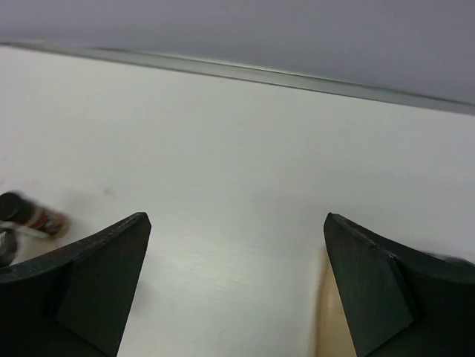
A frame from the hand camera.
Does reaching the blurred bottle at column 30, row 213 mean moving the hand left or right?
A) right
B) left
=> B
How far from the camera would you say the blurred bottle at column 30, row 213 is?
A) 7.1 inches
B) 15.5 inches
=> B
